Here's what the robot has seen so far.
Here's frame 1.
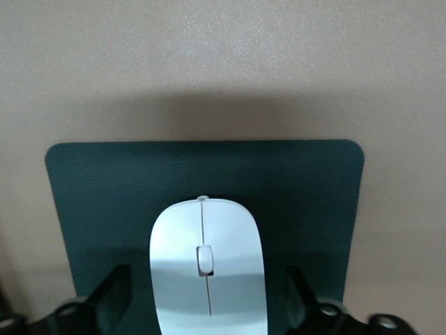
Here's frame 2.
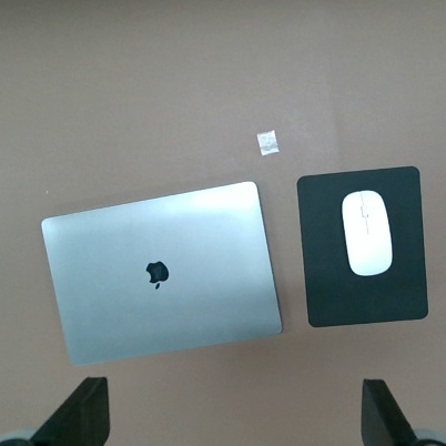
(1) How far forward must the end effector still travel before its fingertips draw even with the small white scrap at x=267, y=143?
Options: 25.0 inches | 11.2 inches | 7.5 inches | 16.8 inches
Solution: 16.8 inches
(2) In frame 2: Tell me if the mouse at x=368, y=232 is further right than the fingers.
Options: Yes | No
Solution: Yes
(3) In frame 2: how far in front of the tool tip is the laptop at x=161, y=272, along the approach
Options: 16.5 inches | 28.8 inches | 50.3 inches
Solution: 16.5 inches
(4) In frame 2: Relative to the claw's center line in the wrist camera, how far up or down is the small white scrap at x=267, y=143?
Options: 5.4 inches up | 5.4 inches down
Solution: 5.4 inches up
